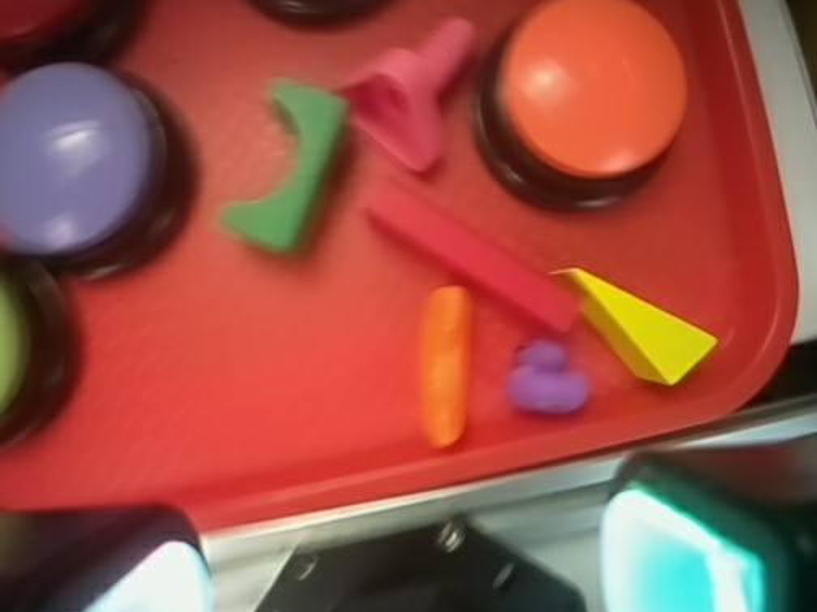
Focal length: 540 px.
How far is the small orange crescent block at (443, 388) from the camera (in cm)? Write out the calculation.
Physical span ~ 6.3 cm
Endpoints: (441, 447), (448, 287)
Span in pixels = sqrt((448 - 441)**2 + (447 - 287)**2) = 160 px
Depth = focal length * physical span / span in pixels = 540 * 6.3 / 160 = 21.3 cm
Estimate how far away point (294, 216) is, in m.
0.198
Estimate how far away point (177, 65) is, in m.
0.224
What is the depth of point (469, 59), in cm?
23.2
